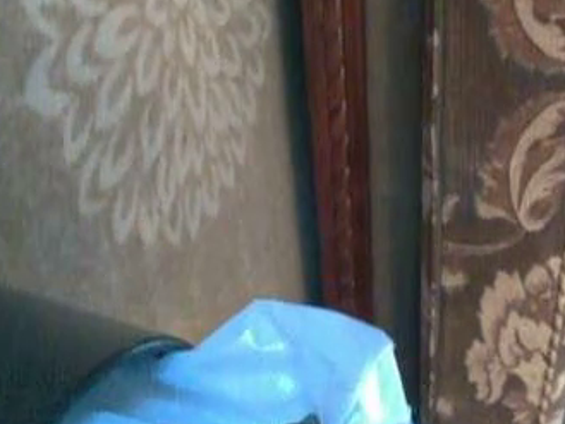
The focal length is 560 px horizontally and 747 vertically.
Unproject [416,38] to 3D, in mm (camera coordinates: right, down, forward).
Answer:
(167, -161, 700)

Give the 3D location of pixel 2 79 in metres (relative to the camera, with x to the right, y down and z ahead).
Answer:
(-0.221, -0.078, 0.447)

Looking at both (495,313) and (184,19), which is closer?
(184,19)

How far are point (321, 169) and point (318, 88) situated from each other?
3.81 inches

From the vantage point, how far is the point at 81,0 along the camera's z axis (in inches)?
20.07

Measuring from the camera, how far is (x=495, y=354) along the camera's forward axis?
2.524 ft

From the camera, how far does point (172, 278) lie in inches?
26.88

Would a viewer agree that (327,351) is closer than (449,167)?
Yes

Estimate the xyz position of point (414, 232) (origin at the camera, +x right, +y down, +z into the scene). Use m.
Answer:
(0.194, 0.023, 0.815)

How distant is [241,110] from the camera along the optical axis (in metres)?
0.78

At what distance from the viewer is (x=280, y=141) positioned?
89.9cm

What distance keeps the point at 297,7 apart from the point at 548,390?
57.7 cm

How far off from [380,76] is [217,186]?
0.25 m

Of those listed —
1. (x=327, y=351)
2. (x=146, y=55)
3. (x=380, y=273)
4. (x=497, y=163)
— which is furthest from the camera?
(x=380, y=273)

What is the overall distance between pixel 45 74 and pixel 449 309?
1.772 feet

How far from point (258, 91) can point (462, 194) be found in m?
0.31

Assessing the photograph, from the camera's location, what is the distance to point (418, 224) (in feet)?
2.63

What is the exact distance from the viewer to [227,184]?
76.9cm

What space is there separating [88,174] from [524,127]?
1.547 feet

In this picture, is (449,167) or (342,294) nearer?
(449,167)

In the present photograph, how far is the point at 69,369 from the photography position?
21.0 centimetres

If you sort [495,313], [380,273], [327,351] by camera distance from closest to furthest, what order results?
1. [327,351]
2. [495,313]
3. [380,273]

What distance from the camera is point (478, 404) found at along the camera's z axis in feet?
2.67
